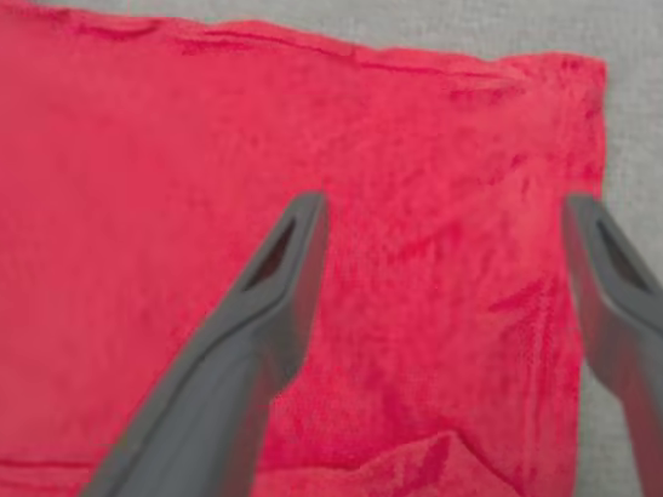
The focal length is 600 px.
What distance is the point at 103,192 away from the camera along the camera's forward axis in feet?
0.830

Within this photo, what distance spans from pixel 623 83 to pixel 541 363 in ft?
0.418

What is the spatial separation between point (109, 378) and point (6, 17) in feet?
0.615

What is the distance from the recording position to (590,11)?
0.251 metres

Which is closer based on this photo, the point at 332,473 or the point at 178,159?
the point at 332,473

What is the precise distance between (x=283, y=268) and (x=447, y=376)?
12.3cm

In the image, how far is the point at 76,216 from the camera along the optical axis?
0.823ft

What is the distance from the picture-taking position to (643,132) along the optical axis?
222mm

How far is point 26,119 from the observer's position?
27.5cm

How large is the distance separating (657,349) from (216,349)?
0.183 ft

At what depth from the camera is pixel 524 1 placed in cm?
26.0

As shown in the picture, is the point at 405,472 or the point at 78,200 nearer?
the point at 405,472

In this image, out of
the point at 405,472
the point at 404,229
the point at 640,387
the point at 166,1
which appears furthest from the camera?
the point at 166,1

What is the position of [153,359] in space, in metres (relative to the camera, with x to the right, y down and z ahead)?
(-0.061, 0.037, 0.224)

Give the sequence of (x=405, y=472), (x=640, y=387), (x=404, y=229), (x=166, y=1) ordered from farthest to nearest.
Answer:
(x=166, y=1)
(x=404, y=229)
(x=405, y=472)
(x=640, y=387)

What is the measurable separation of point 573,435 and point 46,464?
0.172 m

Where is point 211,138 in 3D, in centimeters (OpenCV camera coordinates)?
(-4.9, -4.6, 25.3)

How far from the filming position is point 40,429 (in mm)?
227

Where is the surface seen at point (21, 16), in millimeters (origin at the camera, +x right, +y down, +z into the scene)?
(-146, -111, 294)

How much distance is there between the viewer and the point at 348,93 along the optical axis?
248 mm

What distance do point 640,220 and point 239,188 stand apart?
0.510 ft

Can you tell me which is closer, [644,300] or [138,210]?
[644,300]

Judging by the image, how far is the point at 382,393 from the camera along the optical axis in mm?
200
